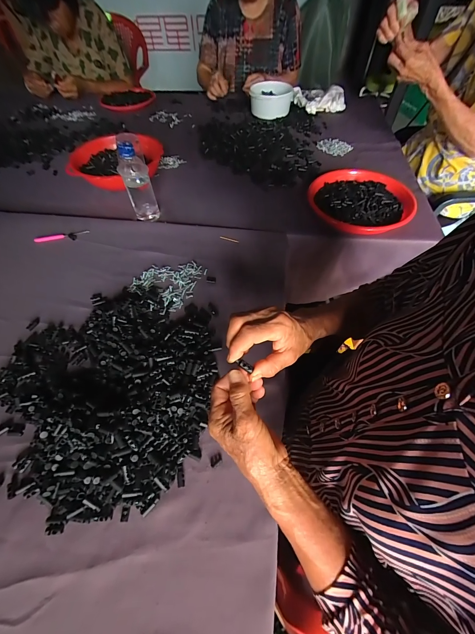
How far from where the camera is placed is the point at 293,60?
1115mm

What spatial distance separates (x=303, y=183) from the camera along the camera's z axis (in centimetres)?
74.7

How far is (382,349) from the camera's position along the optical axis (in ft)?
0.864

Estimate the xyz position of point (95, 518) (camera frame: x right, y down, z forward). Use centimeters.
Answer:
(-17.2, 24.5, 32.0)

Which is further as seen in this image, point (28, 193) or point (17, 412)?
point (28, 193)

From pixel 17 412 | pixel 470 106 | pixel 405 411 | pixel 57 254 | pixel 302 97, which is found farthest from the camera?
pixel 302 97

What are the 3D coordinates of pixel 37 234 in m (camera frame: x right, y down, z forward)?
(-0.477, -0.195, 0.625)

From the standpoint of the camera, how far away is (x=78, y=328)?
0.477 meters

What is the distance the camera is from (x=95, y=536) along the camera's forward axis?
313 mm

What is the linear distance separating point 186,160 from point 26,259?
56.2cm

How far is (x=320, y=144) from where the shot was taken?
88.5cm

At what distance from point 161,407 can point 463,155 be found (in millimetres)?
1012

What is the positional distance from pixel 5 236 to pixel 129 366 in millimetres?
507

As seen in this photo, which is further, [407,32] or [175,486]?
[407,32]

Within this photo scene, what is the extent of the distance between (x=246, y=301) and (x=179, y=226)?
276 mm

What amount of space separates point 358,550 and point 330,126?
3.907 feet

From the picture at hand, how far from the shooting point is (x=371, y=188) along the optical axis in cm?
70.7

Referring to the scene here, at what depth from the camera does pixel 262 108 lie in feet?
3.298

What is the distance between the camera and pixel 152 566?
11.82 inches

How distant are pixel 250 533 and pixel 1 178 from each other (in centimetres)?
114.3

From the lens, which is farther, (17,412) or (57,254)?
(57,254)

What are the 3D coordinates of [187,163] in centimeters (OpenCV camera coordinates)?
(-16.4, -49.9, 85.4)

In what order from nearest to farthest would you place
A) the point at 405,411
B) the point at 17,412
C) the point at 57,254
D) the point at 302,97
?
the point at 405,411 < the point at 17,412 < the point at 57,254 < the point at 302,97
